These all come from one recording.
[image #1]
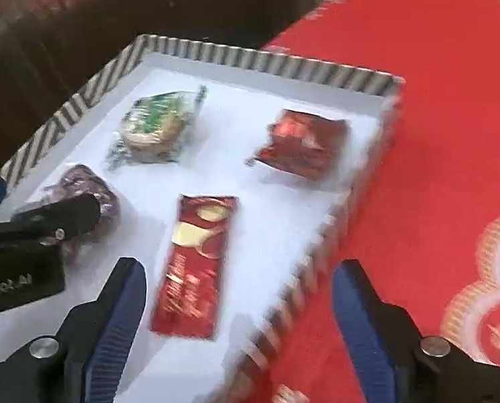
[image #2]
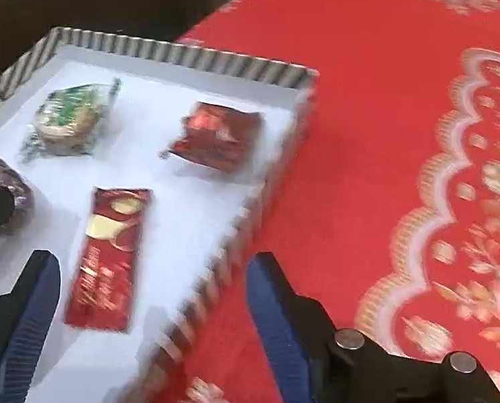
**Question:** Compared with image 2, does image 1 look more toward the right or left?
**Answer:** Left.

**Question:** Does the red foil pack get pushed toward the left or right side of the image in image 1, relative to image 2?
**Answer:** Right.

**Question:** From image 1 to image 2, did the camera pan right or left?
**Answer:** Right.

